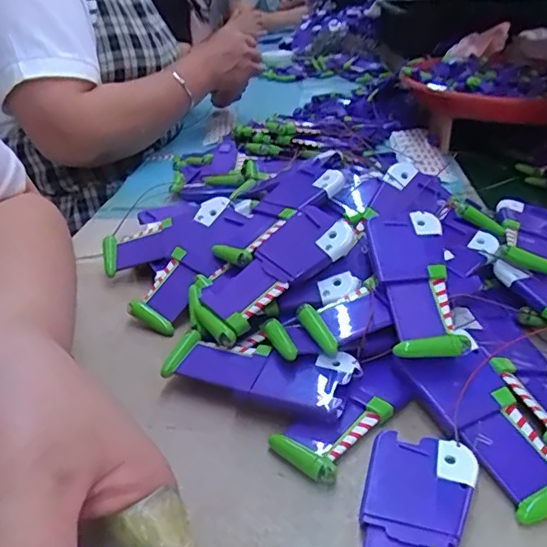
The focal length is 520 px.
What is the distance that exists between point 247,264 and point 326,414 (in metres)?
0.131

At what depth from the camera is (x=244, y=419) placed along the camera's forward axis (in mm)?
322

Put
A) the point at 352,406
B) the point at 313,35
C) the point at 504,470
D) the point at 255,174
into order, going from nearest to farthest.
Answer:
the point at 504,470 → the point at 352,406 → the point at 255,174 → the point at 313,35

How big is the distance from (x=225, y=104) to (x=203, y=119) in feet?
0.224

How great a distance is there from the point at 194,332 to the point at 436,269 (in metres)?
0.169

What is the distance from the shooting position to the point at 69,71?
2.062ft

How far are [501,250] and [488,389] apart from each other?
127mm

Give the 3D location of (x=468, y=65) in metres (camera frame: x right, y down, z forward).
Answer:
(0.311, -0.331, 0.836)

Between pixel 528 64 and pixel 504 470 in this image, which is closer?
pixel 504 470

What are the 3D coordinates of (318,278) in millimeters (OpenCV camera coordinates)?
(31, 4, 363)

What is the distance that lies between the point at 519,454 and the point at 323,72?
116.5cm

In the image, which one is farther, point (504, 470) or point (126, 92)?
point (126, 92)

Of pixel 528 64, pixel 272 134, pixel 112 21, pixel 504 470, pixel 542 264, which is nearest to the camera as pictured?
pixel 504 470

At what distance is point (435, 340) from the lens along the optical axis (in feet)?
1.011

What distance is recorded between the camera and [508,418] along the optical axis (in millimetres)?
294

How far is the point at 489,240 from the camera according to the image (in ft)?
1.298

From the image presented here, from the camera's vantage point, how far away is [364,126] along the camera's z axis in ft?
2.771

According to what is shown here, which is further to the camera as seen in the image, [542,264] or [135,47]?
[135,47]

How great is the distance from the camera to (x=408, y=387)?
317 millimetres

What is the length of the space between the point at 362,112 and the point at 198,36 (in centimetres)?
81.9

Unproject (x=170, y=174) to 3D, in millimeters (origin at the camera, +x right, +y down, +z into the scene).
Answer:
(-147, -141, 744)

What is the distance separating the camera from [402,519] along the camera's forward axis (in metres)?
0.246

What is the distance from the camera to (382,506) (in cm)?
25.1
